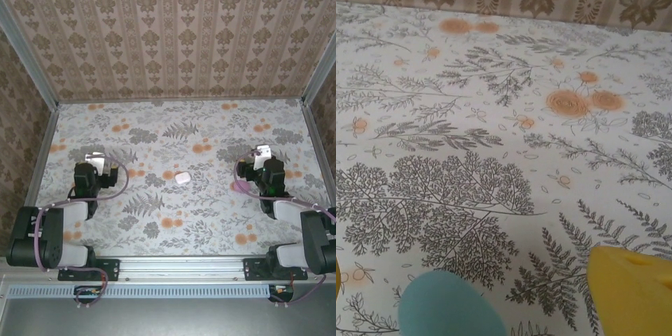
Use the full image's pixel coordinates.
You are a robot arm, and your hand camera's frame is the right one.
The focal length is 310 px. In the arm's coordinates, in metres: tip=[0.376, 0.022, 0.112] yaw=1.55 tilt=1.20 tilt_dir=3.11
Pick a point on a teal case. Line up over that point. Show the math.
Teal case: at (450, 306)
Going straight down, the gripper lands at: (457, 327)
Error right in the image ≈ -0.003 m
Error up in the image ≈ 0.009 m
Image right, in the arm's axes = (cos(yaw), sin(yaw)) = (cos(1.55), sin(1.55)) = (0.021, 1.000)
Image up, in the arm's axes = (-sin(yaw), cos(yaw)) = (-1.000, 0.021)
Move = error right × image right + error up × image up = -0.003 × (0.021, 1.000) + 0.009 × (-1.000, 0.021) = (-0.009, -0.003) m
New position = tip + move = (0.376, 0.022) + (-0.009, -0.003) = (0.367, 0.019) m
Distance to move = √((-0.009)² + (-0.003)²) = 0.009 m
Lined up to begin with (within 0.02 m)? 0.009 < 0.02, so yes
